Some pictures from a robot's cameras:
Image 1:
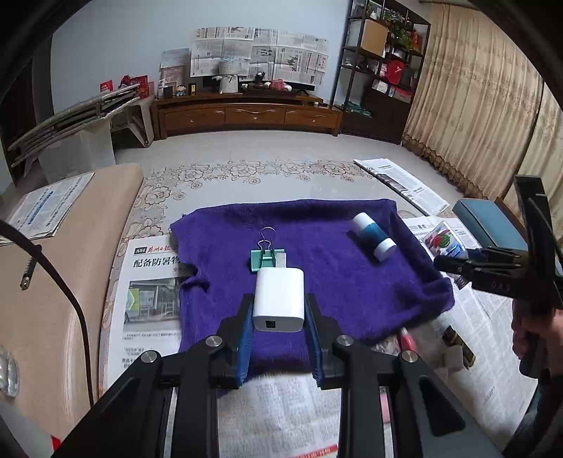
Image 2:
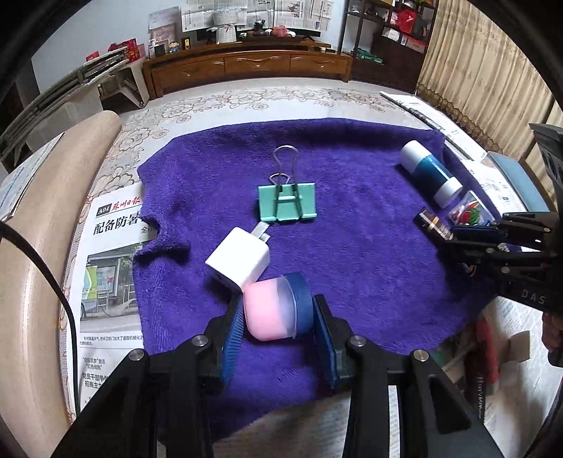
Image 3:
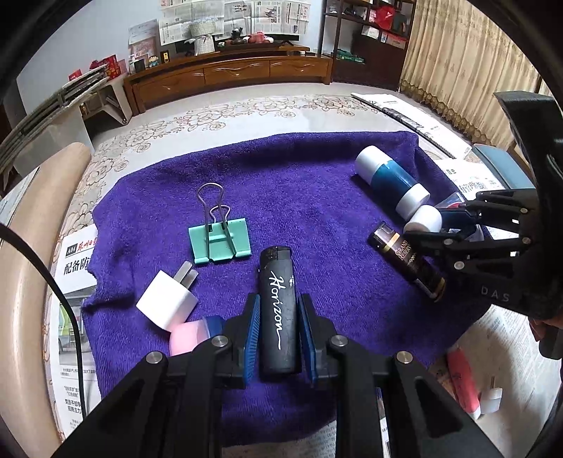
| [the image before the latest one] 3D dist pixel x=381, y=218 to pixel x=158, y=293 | 17 centimeters |
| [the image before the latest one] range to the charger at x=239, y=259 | 11 centimeters |
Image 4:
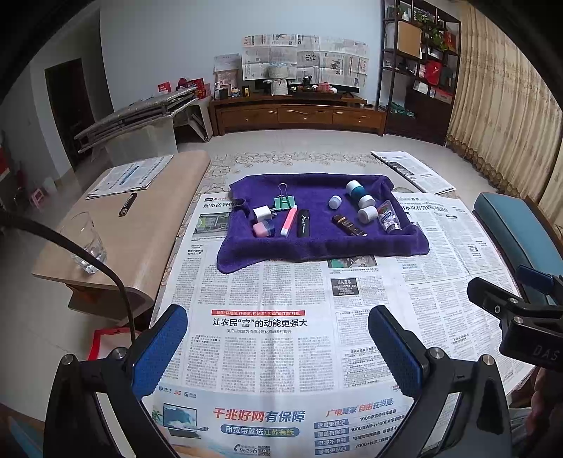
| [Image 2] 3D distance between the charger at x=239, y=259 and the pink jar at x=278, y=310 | 3 centimeters |
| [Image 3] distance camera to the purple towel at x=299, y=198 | 19 centimeters |
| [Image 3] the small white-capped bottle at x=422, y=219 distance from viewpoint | 15 centimeters |
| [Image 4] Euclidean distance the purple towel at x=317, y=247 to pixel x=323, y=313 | 11 centimeters |
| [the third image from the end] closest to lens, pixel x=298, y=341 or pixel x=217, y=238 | pixel x=298, y=341 |
